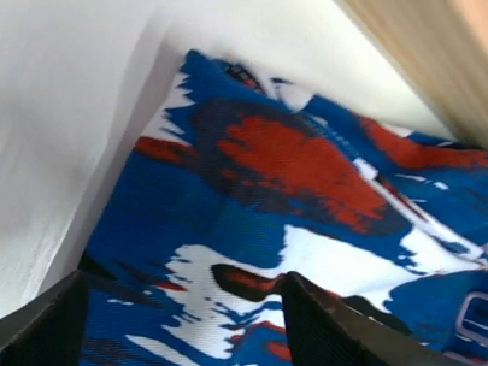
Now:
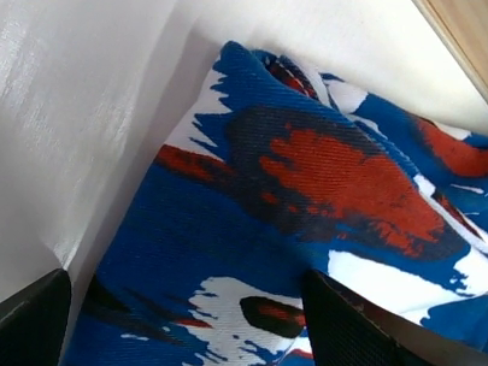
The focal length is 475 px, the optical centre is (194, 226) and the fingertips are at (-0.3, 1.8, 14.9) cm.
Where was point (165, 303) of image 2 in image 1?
[145, 269]
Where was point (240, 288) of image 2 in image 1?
[210, 255]
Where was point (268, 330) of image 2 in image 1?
[236, 294]
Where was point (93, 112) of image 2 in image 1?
[80, 111]
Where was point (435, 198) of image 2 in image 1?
[378, 180]
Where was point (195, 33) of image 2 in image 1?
[165, 45]
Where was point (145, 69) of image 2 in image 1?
[123, 74]
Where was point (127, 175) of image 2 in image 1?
[111, 163]
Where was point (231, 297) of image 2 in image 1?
[203, 264]
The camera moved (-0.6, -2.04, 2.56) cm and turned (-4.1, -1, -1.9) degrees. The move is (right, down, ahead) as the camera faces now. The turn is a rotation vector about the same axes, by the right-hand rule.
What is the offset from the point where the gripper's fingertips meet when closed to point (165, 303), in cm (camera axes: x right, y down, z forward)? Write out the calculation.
Same point in image 1: (145, 269)
Lens distortion: small
Without the rotation = (145, 269) rotated by (4.1, 1, 1.9) degrees = (153, 233)
Disparity in y = 233 - 303 = -70 px
Pixels from centre = 233 - 226 = 7 px
Depth = (focal length · move down - pixels from centre · move ahead) / disparity = (475 · (-2.04) - 7 · 2.56) / (-70) = (-969 - 17.92) / (-70) = -986.92 / (-70) = 14.1 cm
Right of the camera = (x - centre x) · depth / focal length = (165 - 194) · 14.1 / 475 = -0.9 cm
Down from the camera = (y - centre y) · depth / focal length = (303 - 226) · 14.1 / 475 = 2.3 cm
Offset = (right, down, depth) - fingertips = (-0.9, 2.3, 14.1) - (-0.3, 1.8, 14.9) = (-0.6, 0.5, -0.8) cm
Between the fingers? yes
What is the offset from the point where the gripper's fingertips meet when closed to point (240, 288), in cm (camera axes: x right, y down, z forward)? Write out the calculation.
Same point in image 1: (210, 255)
Lens distortion: small
Without the rotation = (210, 255) rotated by (4.1, 1, 1.9) degrees = (218, 222)
Disparity in y = 222 - 288 = -66 px
Pixels from centre = 222 - 226 = -4 px
Depth = (focal length · move down - pixels from centre · move ahead) / disparity = (475 · (-2.04) - (-4) · 2.56) / (-66) = (-969 - (-10.24)) / (-66) = -958.76 / (-66) = 14.5 cm
Right of the camera = (x - centre x) · depth / focal length = (240 - 194) · 14.5 / 475 = 1.4 cm
Down from the camera = (y - centre y) · depth / focal length = (288 - 226) · 14.5 / 475 = 1.9 cm
Offset = (right, down, depth) - fingertips = (1.4, 1.9, 14.5) - (-0.3, 1.8, 14.9) = (1.7, 0.1, -0.4) cm
Between the fingers? yes
